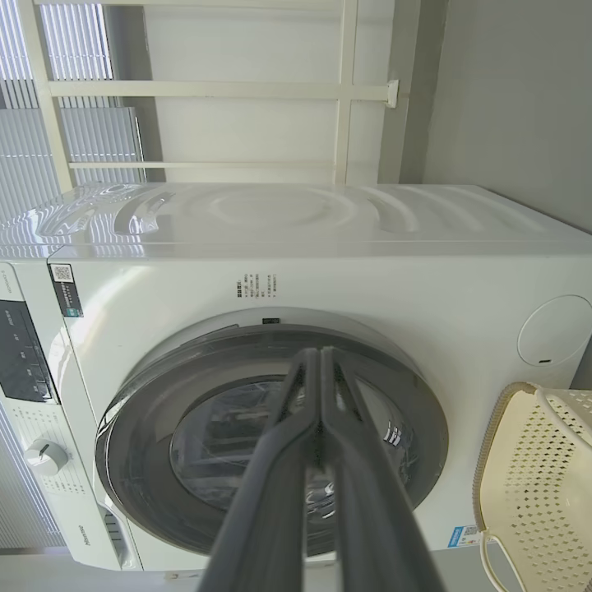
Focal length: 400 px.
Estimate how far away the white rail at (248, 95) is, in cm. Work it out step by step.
True span ~ 82.2 cm
Endpoints: (37, 95), (396, 95)
Span in the image = 396 - 37 = 359 px
Depth = focal length * true span / span in the image = 400 * 82.2 / 359 = 91.6 cm
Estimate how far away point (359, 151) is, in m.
1.055
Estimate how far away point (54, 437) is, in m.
0.517
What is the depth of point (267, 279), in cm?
42.8
